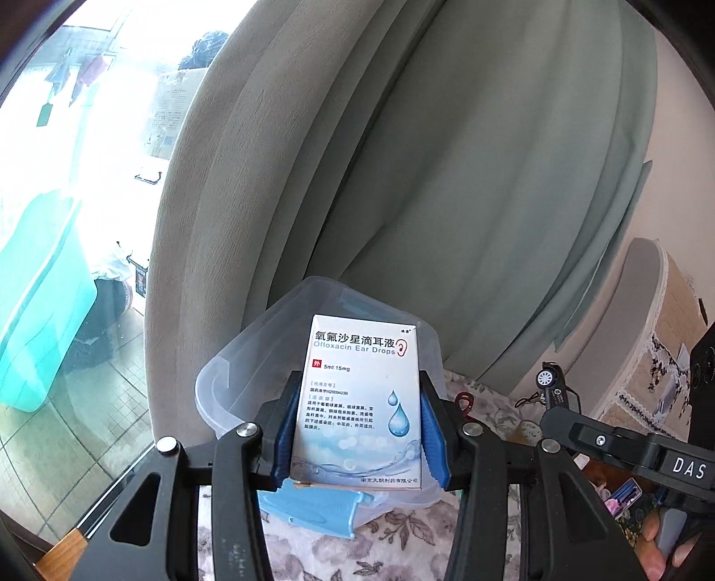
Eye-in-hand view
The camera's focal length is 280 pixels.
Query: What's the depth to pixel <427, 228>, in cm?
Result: It's roughly 47.2 centimeters from the lens.
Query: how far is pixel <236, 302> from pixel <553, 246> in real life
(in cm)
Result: 53.8 centimeters
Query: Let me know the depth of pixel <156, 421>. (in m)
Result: The depth is 0.236 meters.
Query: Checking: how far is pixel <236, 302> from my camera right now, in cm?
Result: About 23.5 centimeters from the camera.
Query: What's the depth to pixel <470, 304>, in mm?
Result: Looks like 548 millimeters.
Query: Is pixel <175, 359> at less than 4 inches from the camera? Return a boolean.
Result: False
